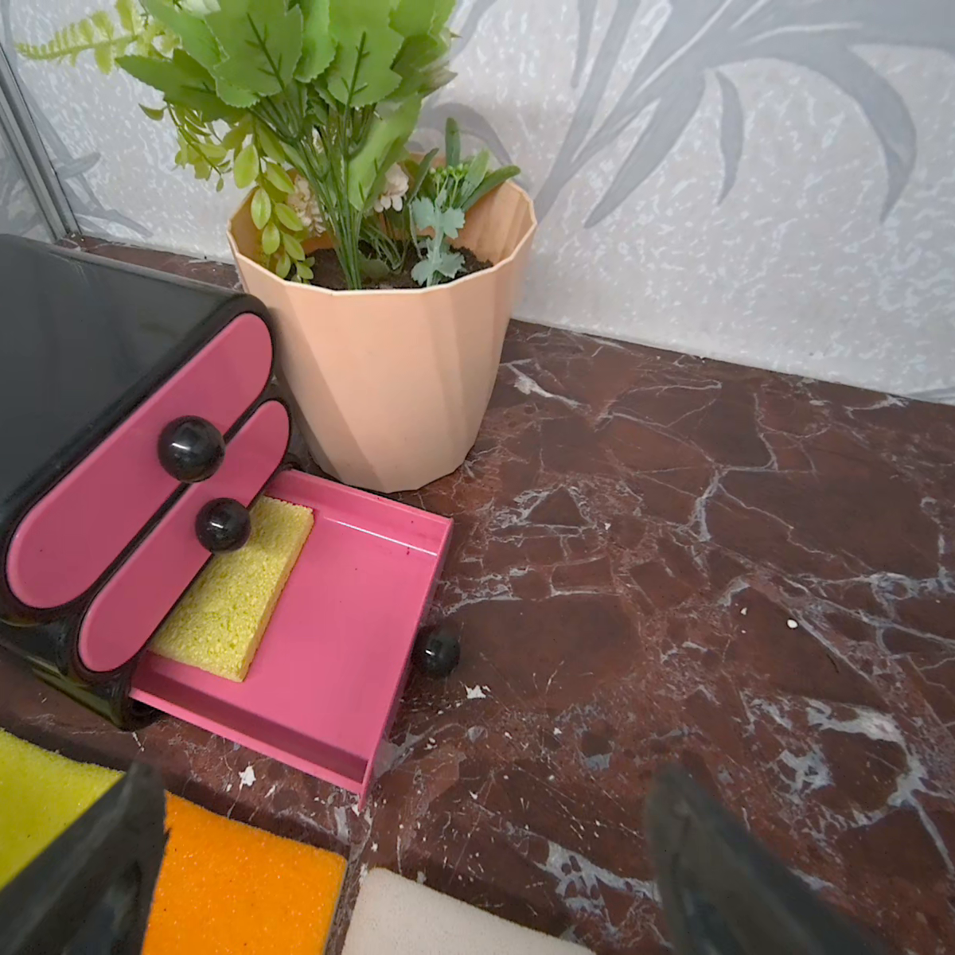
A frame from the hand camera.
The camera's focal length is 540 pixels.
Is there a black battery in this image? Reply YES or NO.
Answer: NO
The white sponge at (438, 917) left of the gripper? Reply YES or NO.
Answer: NO
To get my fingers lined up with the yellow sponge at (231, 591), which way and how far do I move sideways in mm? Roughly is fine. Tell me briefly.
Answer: Roughly 112 mm to the left.
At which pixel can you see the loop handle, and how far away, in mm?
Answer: I don't see the loop handle anywhere in the frame.
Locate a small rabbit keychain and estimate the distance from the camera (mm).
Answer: I don't see a small rabbit keychain.
